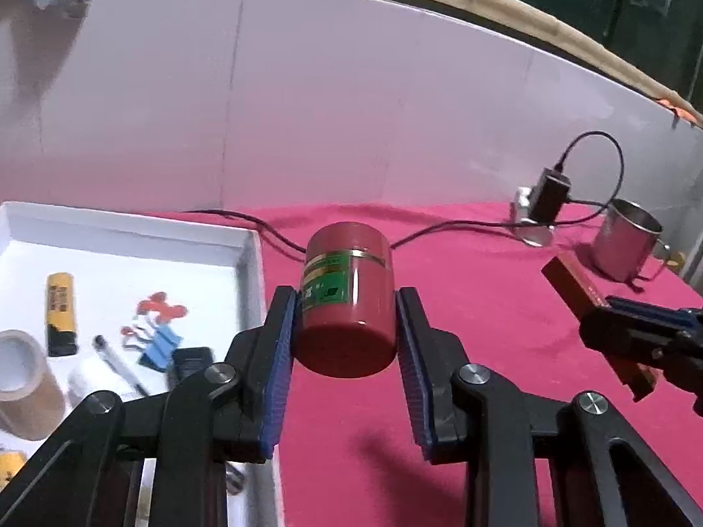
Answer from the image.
1. If the image is turned a quarter turn clockwise, does the red canister at (346, 337) end up lower or higher than the steel mug at (629, 234)?
higher
2. First claim: the red canister at (346, 337) is nearer the camera than the steel mug at (629, 234). Second claim: the steel mug at (629, 234) is nearer the camera than the red canister at (346, 337). Which is false, the first claim or the second claim?
the second claim
3. Is it false that the steel mug at (629, 234) sits left of the photo's centre?
yes
4. Which side should I shove the white tray at (118, 258) from, left or right, so it slides out of the frame across the closer side edge?
right
